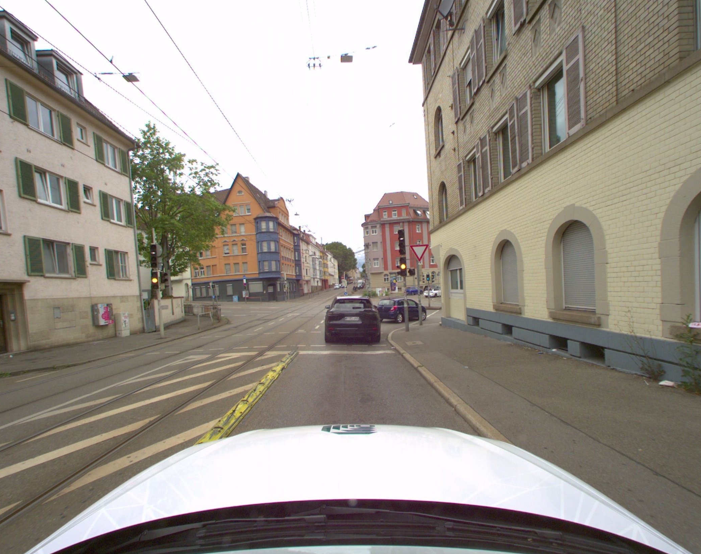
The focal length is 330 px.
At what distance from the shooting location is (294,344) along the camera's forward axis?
10946mm

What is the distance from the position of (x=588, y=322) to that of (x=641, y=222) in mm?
1868

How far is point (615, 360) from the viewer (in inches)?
210

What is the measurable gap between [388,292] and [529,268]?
60.7 m

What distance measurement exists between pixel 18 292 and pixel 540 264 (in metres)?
17.3

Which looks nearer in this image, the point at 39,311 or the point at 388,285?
the point at 39,311

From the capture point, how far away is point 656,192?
15.4 feet

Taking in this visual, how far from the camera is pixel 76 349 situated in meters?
12.2

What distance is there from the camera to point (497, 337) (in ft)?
31.2

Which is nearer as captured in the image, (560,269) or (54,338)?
(560,269)

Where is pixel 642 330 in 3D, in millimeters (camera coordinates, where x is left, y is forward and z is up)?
(-4323, 4899, -790)

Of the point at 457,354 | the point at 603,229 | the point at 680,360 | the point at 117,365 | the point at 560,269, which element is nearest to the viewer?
the point at 680,360

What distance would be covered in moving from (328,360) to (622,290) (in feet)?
19.4

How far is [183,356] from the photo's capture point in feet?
32.0

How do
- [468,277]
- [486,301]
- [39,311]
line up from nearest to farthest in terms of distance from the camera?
[486,301], [468,277], [39,311]

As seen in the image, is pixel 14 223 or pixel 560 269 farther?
pixel 14 223

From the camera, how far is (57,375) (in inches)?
307

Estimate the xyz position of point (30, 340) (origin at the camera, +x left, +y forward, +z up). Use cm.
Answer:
(1220, 1201, -241)

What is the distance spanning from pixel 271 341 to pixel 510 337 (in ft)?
26.5

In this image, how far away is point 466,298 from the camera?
11968 mm

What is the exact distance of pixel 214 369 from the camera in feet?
24.4

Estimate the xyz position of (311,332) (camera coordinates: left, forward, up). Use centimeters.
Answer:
(176, 1440, -248)

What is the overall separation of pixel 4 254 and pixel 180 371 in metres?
9.86
